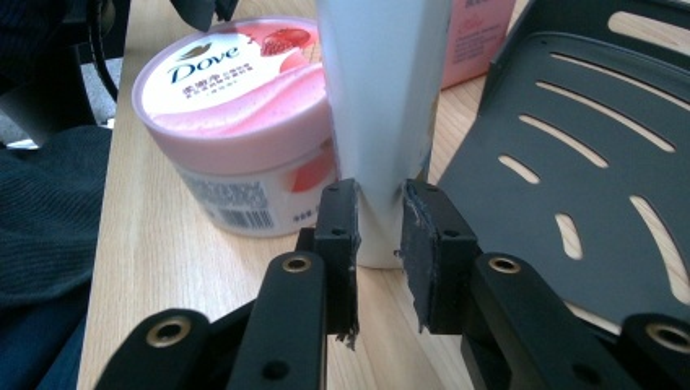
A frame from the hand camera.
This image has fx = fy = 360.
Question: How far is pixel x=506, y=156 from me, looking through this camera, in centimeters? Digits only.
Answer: 20.3

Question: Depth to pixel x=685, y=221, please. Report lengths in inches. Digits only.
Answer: 6.6

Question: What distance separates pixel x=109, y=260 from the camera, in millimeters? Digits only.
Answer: 182

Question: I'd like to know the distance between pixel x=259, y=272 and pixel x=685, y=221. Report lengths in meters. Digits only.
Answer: 0.205

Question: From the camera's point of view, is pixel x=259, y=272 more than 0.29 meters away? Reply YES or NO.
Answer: NO

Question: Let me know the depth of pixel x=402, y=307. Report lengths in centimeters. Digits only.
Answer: 15.4

